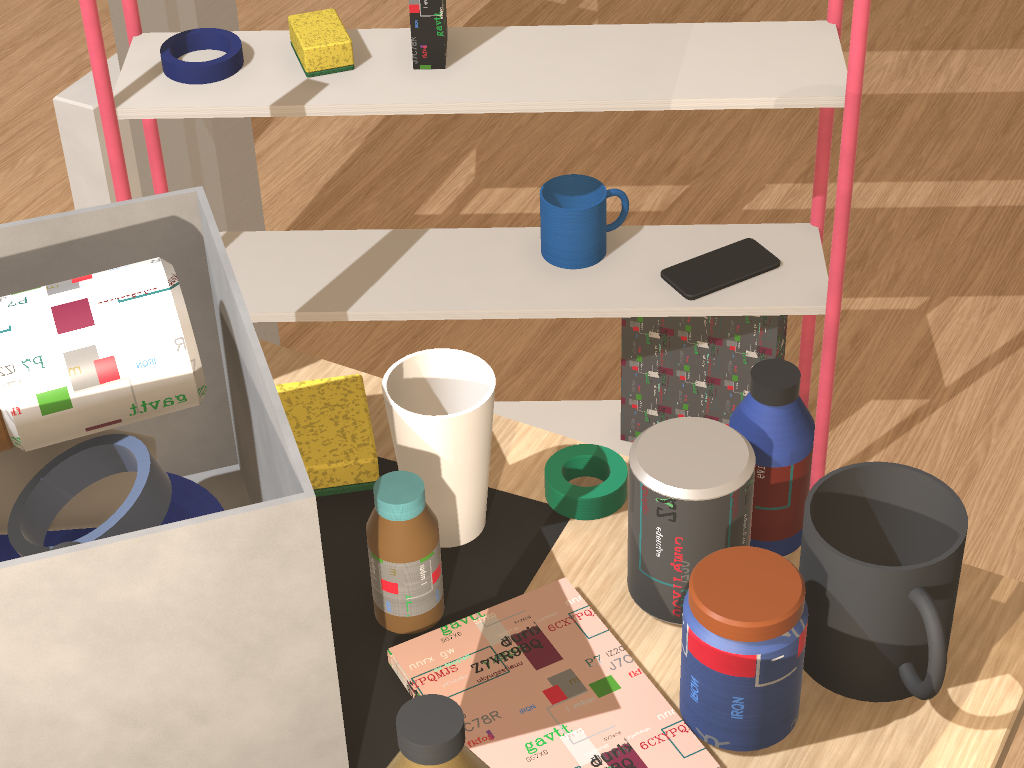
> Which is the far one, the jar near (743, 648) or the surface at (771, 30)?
surface at (771, 30)
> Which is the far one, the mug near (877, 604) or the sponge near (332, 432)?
sponge
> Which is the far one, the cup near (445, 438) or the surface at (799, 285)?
surface at (799, 285)
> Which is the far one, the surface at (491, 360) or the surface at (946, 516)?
surface at (491, 360)
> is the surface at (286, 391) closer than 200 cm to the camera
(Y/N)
Y
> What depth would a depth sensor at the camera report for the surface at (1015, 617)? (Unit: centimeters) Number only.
115.0
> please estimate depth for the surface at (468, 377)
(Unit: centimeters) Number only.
119.0
